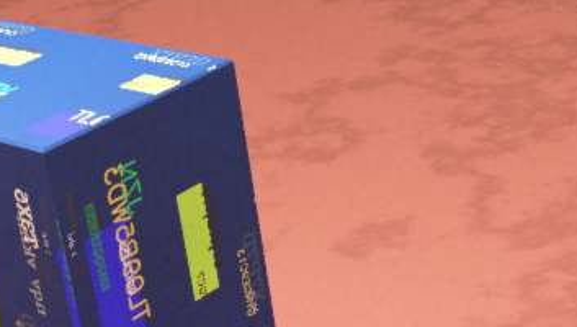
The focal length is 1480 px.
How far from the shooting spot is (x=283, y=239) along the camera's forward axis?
0.73m

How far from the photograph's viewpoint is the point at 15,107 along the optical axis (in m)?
0.37

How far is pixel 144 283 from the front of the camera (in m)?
0.38

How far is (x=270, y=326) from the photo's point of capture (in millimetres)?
414

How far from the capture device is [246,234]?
1.312 ft
